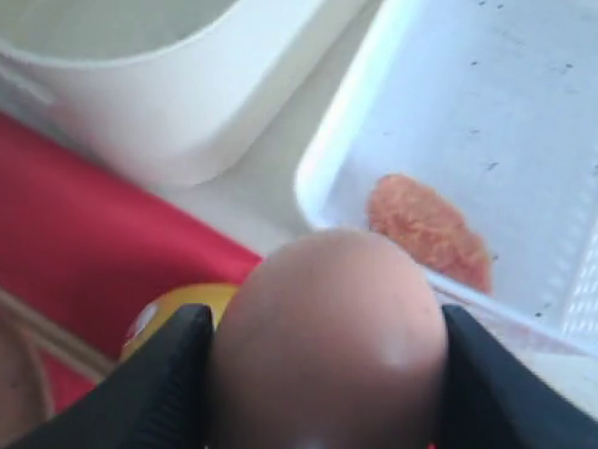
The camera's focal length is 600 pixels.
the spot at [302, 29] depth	0.253 m.
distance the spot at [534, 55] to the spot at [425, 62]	0.061 m.
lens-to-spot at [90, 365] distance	0.282 m.
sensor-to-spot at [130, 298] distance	0.289 m.
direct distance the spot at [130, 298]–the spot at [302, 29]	0.147 m.
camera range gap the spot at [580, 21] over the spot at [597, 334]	0.077 m.
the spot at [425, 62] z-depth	0.326 m.
